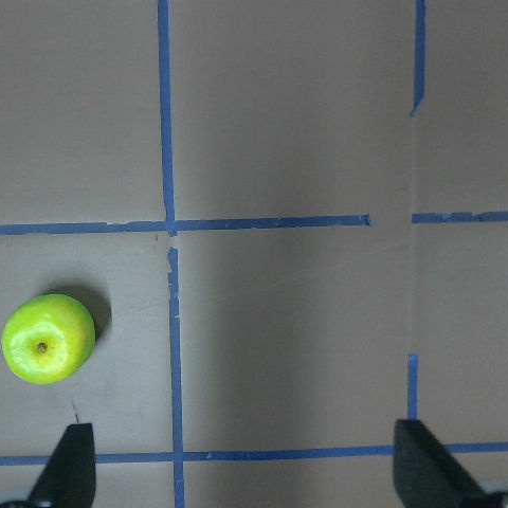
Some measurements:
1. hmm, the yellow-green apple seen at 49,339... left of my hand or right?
left
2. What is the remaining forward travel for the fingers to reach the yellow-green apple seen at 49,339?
10 in
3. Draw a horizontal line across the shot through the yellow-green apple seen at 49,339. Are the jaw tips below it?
yes
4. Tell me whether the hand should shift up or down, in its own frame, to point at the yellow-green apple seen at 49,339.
down
